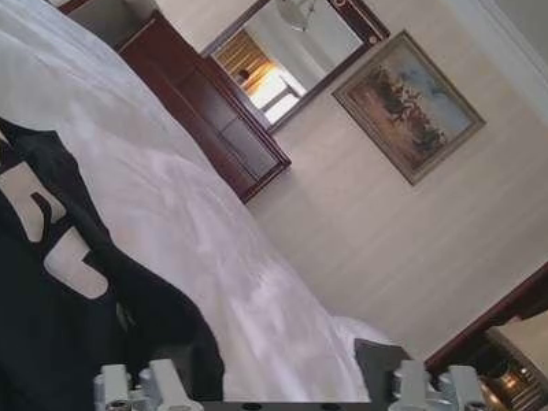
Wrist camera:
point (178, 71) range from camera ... 3.05 m
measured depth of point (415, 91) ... 3.49 m
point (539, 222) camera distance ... 3.51 m
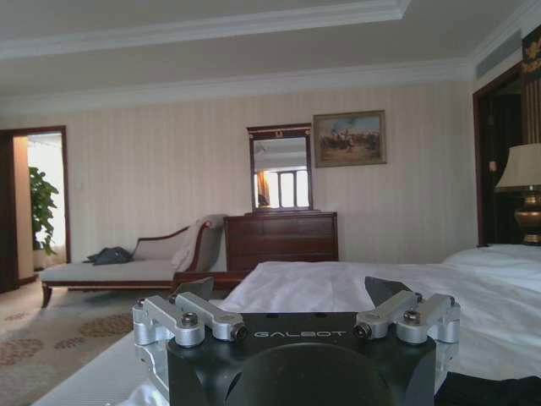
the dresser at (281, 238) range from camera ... 3.39 m
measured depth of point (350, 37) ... 3.05 m
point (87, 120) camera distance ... 4.10 m
